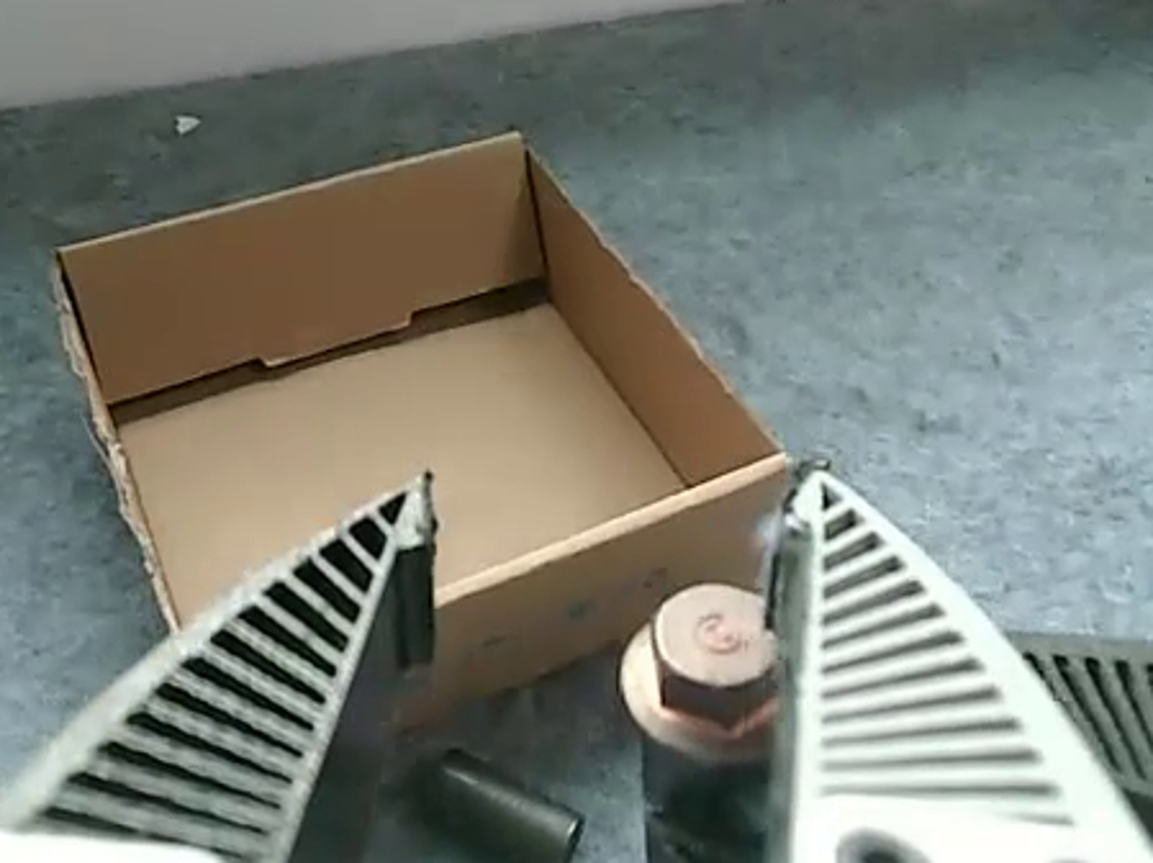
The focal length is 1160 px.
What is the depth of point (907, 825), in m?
0.081
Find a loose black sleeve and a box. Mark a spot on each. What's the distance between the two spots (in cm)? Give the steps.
Loose black sleeve: at (504, 812), depth ≈ 25.8 cm
Box: at (679, 525), depth ≈ 27.8 cm
Difference in the image plane ≈ 7.3 cm
Depth difference = 27.8 − 25.8 = 2.0 cm
Distance = √(difference in the image plane² + depth difference²) = √(7.3² + 2.0²) = 7.6 cm
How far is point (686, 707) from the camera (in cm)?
12.7
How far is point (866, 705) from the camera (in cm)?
9.6
